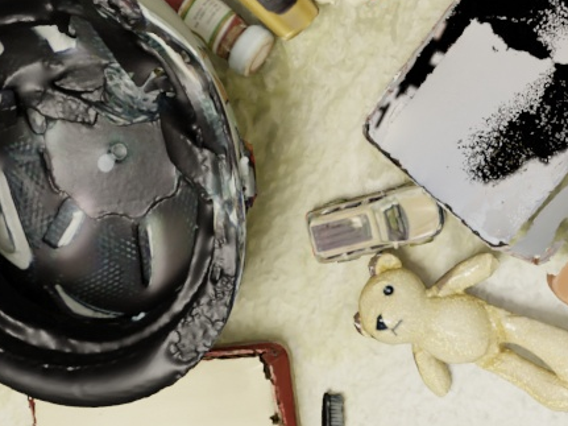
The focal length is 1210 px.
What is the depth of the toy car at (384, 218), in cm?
79.0
